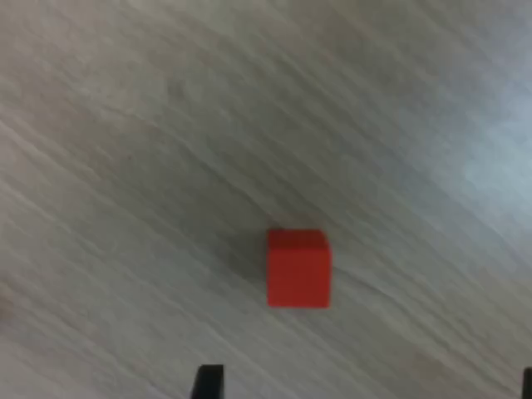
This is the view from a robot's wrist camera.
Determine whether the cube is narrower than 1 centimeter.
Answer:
No
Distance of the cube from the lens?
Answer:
Around 19.8 centimeters
